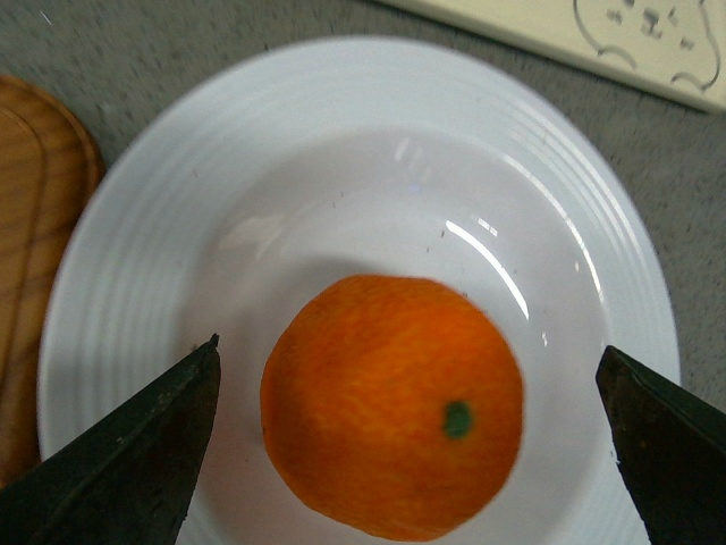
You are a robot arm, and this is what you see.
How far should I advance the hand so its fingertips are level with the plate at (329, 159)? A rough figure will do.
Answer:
3 in along the approach axis.
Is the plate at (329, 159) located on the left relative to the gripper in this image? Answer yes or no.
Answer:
Yes
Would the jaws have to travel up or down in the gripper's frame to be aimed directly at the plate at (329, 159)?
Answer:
You'd move up.
